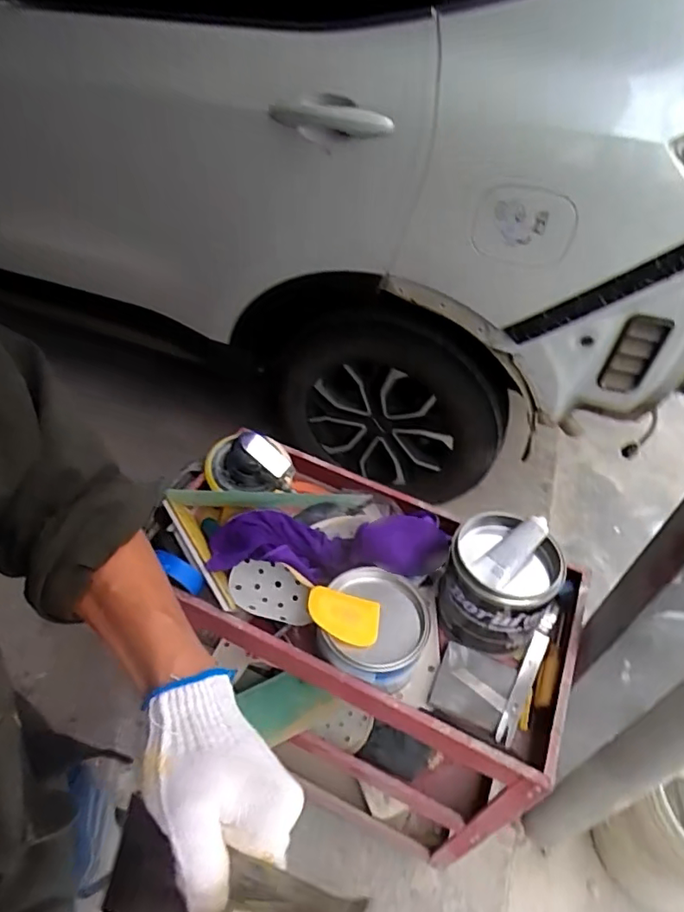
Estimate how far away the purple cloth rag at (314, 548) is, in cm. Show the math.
Opposite edges: (209, 545), (448, 550)
Real size ≈ 35.9 cm
Size in the image = √((448 − 209)² + (550 − 545)²) = 239 px
Focal length ≈ 560 px
Distance = focal length × real size / size in the image = 560 × 35.9 / 239 = 84.1 cm
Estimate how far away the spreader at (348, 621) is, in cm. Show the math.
Opposite edges: (307, 607), (379, 629)
Real size ≈ 10.2 cm
Size in the image = √((379 − 307)² + (629 − 607)²) = 75 px
Distance = focal length × real size / size in the image = 560 × 10.2 / 75 = 76.2 cm
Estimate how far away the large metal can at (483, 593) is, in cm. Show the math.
Opposite edges: (519, 518), (471, 649)
Real size ≈ 20.2 cm
Size in the image = √((519 − 471)² + (649 − 518)²) = 140 px
Distance = focal length × real size / size in the image = 560 × 20.2 / 140 = 80.8 cm
